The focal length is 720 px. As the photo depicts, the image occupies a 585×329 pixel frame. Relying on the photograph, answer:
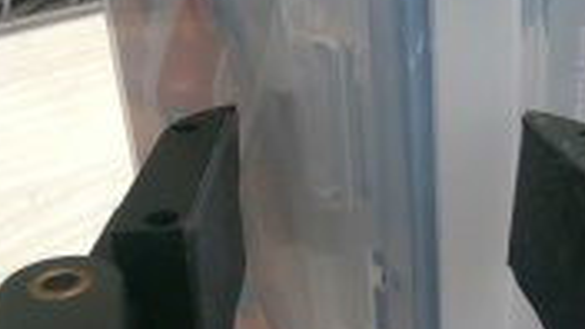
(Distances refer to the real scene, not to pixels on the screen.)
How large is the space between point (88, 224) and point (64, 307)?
37.1cm

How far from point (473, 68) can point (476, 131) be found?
11 mm

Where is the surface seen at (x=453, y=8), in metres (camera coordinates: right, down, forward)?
(0.024, -0.023, 0.108)

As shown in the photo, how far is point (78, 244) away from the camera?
416 mm

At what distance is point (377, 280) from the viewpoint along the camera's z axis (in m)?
0.114

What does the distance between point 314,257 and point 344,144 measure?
25 mm

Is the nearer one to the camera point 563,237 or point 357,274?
point 563,237

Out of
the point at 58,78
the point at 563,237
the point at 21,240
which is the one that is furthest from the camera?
the point at 58,78

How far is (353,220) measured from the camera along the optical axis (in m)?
0.114

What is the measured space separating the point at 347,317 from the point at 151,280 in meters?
0.052

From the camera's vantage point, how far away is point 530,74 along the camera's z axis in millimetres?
142

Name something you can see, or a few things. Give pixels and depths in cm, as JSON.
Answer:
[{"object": "side clasp", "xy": [327, 104], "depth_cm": 11.0}]

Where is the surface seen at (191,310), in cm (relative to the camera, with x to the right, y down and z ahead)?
(-1.1, 1.7, 8.2)

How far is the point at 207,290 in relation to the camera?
86 mm

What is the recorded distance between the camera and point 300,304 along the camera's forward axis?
0.447 feet

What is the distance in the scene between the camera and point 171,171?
0.311 feet

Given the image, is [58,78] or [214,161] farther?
[58,78]

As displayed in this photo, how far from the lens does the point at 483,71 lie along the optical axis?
0.407 feet
